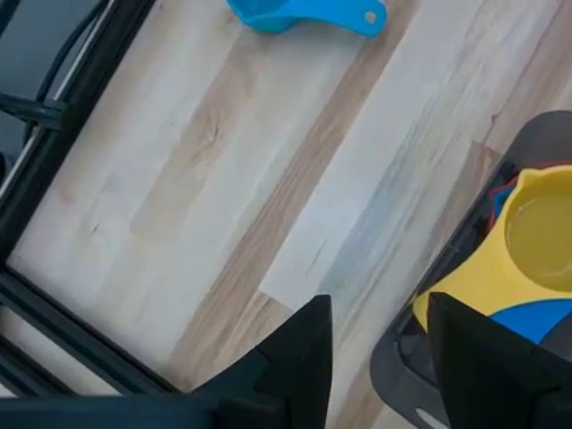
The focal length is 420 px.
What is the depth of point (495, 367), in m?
0.07
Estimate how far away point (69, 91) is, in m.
0.37
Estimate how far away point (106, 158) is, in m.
0.38
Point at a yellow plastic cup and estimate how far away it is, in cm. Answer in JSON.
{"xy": [558, 253], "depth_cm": 29.1}
